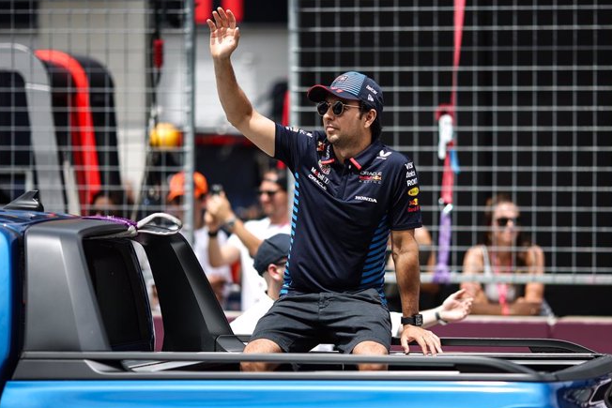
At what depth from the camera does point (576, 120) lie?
15736 millimetres

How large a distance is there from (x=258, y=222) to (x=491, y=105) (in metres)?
2.85

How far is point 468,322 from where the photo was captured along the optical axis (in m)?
15.3

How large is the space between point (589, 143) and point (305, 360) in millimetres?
8897

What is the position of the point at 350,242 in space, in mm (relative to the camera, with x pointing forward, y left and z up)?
(9422, -192, -166)

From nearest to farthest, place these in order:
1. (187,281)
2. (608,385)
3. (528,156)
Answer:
1. (608,385)
2. (187,281)
3. (528,156)

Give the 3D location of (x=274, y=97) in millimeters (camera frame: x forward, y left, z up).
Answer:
(32280, 465, 1582)

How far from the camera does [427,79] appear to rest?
16075 mm

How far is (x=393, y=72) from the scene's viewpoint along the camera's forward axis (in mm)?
16075

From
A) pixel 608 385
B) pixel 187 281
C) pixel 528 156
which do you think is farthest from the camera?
pixel 528 156

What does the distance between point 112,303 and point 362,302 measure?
1.18m

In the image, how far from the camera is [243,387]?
690cm

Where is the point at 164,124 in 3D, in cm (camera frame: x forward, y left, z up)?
(1652, 107, 60)

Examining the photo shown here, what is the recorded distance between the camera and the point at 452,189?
15.9 metres

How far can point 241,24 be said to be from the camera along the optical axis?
32.2 meters

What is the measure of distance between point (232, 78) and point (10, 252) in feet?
8.04

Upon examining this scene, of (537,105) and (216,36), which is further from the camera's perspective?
(537,105)

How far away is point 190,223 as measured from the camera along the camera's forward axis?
52.3 ft

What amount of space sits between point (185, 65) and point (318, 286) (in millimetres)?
6756

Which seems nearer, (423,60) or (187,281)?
(187,281)

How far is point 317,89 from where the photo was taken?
384 inches

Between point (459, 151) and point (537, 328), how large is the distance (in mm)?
1533

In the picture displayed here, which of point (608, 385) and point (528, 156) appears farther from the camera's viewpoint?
point (528, 156)
